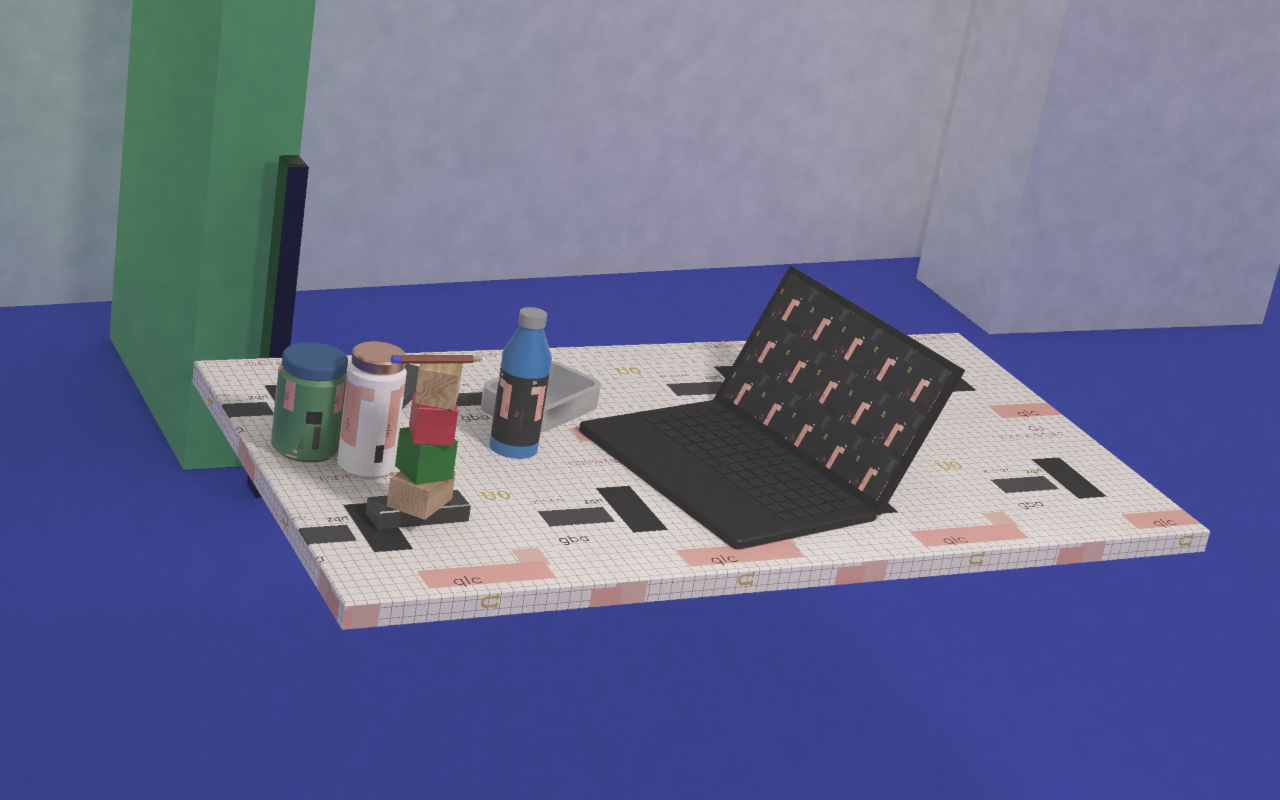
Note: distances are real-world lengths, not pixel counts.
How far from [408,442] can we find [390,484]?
4.7cm

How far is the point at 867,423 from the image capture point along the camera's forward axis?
260.7cm

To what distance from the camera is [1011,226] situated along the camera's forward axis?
17.896 ft

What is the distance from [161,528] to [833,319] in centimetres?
178.2

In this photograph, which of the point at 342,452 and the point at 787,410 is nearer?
the point at 342,452

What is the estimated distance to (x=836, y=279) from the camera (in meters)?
5.741

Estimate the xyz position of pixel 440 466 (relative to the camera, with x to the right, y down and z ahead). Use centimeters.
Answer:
(-20.3, 6.8, 236.7)

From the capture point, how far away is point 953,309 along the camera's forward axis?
5.680 metres

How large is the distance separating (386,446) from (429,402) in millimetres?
145

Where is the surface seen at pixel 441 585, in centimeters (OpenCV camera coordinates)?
(-19.5, 18.2, 228.8)

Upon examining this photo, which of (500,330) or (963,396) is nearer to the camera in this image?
(963,396)

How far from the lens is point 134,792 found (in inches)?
132.43

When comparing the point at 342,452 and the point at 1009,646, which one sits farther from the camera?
the point at 1009,646

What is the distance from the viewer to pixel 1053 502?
105.81 inches

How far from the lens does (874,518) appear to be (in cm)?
256.5

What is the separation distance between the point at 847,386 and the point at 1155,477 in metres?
2.473

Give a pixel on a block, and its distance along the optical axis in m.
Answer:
(424,459), 2.351 m

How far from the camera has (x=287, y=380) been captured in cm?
244.6
